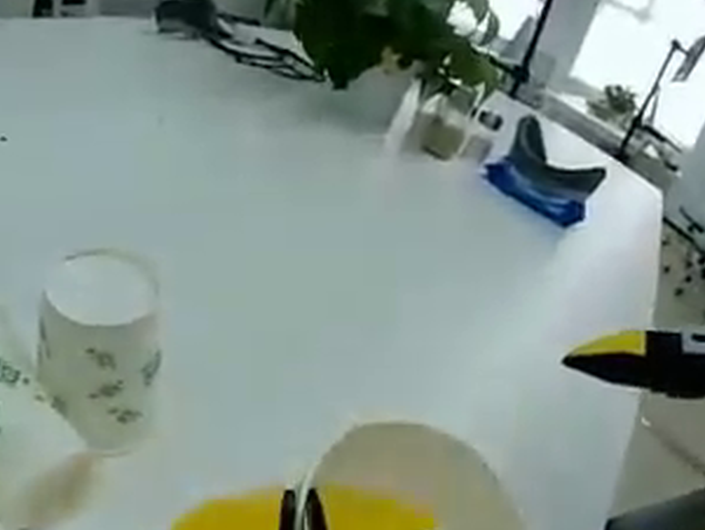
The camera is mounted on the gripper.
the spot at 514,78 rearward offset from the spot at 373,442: 194.9 cm
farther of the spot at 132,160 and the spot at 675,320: the spot at 675,320
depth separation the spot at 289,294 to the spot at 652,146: 255.4 cm
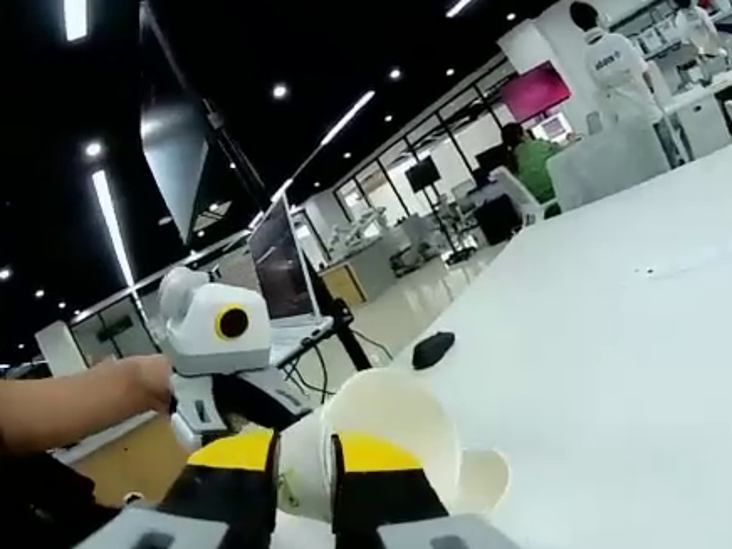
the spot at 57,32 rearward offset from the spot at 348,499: 97.4 cm
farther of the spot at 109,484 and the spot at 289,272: the spot at 109,484
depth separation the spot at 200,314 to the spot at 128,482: 117.0 cm
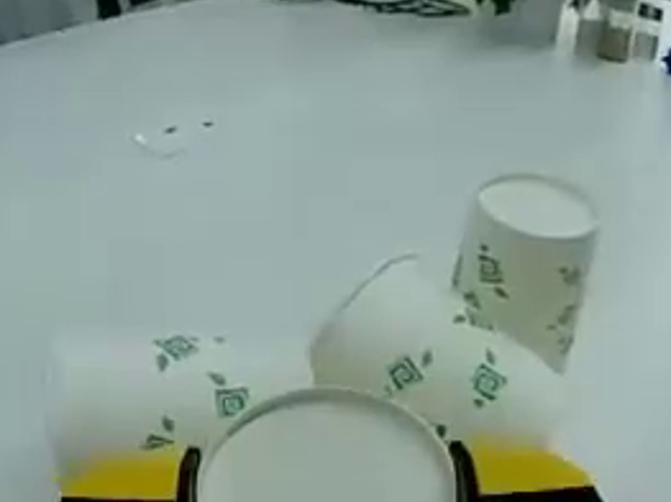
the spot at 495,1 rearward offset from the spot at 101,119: 23.8 cm
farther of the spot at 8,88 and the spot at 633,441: the spot at 8,88
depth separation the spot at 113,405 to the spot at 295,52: 52.3 cm
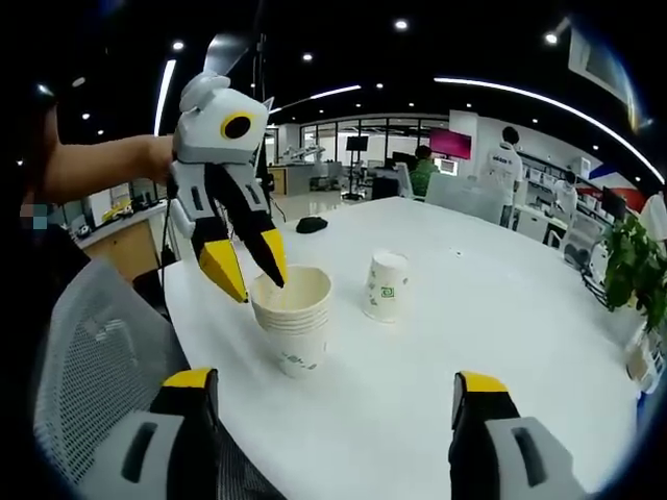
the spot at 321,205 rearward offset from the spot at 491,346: 378.5 cm
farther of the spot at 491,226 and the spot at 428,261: the spot at 491,226
